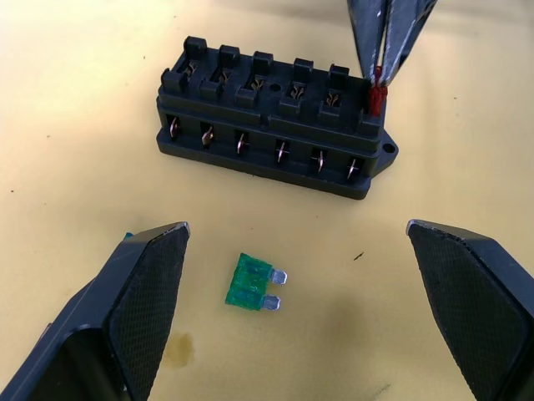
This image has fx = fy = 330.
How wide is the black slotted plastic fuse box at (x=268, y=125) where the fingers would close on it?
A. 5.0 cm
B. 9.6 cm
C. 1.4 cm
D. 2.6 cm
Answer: A
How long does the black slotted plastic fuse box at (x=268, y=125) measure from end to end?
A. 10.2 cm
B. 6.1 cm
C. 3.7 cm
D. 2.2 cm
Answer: A
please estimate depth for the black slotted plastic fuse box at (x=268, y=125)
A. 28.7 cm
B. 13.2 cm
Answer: B
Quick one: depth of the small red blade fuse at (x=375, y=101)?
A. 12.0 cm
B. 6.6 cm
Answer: A
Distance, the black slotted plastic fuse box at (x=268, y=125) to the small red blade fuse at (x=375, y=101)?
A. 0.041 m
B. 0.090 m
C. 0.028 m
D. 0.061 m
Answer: A
